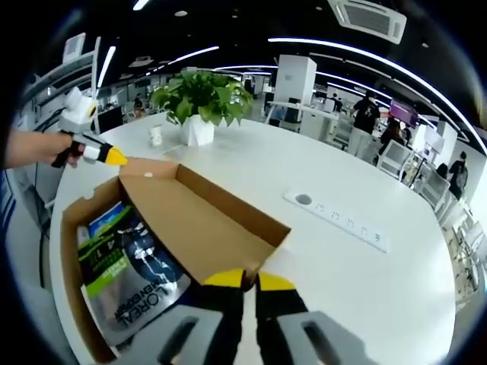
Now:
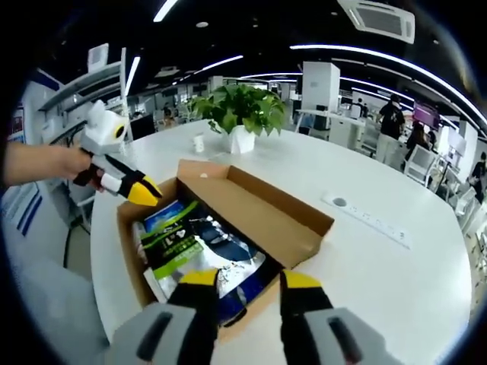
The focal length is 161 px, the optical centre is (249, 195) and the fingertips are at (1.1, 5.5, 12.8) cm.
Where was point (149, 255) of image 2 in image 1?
[83, 268]
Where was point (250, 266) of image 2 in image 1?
[174, 291]
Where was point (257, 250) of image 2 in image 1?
[183, 272]
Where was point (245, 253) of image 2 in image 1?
[169, 275]
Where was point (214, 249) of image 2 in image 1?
[138, 266]
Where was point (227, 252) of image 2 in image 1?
[150, 271]
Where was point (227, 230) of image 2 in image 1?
[154, 243]
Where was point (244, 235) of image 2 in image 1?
[169, 251]
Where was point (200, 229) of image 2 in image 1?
[127, 240]
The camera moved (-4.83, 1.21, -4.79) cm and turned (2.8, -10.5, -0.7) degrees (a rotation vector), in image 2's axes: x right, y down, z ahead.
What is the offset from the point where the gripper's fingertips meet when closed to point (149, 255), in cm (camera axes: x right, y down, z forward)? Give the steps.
Match in image 1: (83, 268)
Lens distortion: too large to triangulate
Depth by eye ~ 17.7 cm
Right of the camera ~ -13.6 cm
Down from the camera ~ 8.1 cm
From the fingertips = (right, down, depth) - fingertips = (-13.6, 8.1, 17.7) - (1.1, 5.5, 12.8) = (-14.7, 2.6, 4.9) cm
Between the fingers? no
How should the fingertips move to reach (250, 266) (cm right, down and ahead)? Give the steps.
Match in image 1: (174, 291)
Lens distortion: too large to triangulate
Depth by eye ~ 16.4 cm
Right of the camera ~ 0.1 cm
Down from the camera ~ 7.8 cm
From the fingertips = (right, down, depth) - fingertips = (0.1, 7.8, 16.4) - (1.1, 5.5, 12.8) = (-1.0, 2.3, 3.6) cm
Between the fingers? no
